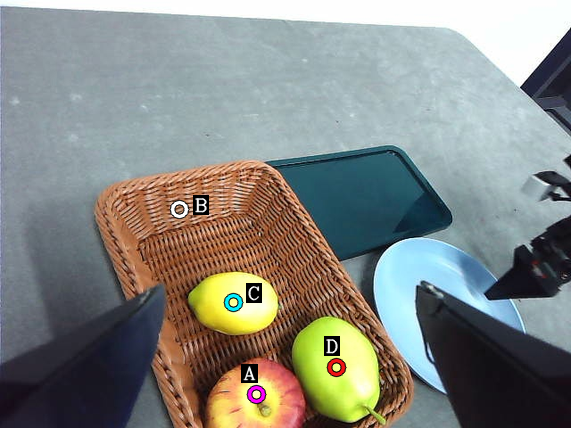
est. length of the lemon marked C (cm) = 8
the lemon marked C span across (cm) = 5
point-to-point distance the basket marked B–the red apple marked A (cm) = 21
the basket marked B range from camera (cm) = 43
